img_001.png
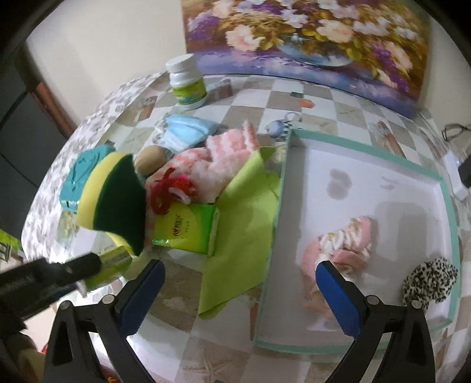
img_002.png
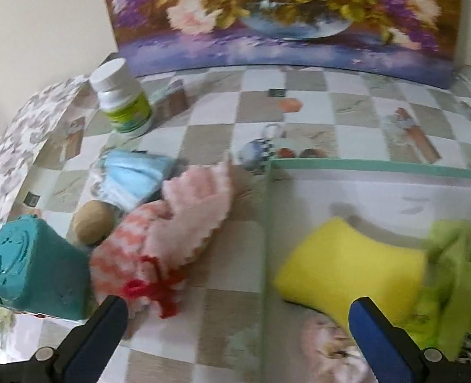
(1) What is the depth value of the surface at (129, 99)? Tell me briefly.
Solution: Its depth is about 29.4 cm.
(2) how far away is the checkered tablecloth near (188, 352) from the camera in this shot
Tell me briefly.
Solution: Roughly 18.7 cm from the viewpoint.
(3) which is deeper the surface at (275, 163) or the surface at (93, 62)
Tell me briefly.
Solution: The surface at (93, 62), it's more distant.
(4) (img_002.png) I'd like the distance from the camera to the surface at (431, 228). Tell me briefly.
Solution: 21.1 cm or so.
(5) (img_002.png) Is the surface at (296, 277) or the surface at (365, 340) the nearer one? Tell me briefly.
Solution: The surface at (365, 340) is closer to the camera.
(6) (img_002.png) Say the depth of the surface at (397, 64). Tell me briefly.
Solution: It's 34.3 cm away.
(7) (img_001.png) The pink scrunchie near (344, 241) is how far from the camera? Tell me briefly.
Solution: It's 14.1 cm away.
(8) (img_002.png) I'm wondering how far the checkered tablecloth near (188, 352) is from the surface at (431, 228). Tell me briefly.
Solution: That's roughly 25.7 cm.
